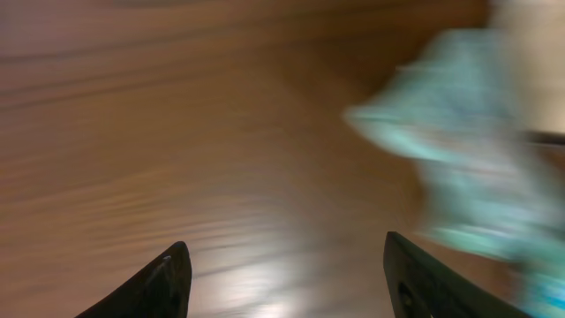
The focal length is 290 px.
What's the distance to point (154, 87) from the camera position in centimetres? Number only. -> 19.6
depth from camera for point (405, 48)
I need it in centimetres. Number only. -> 18.0
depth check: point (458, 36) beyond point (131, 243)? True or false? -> False.
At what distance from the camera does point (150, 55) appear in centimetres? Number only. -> 19.4
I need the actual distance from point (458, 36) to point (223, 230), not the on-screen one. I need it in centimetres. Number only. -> 19.8
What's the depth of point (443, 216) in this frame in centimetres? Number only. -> 18.7
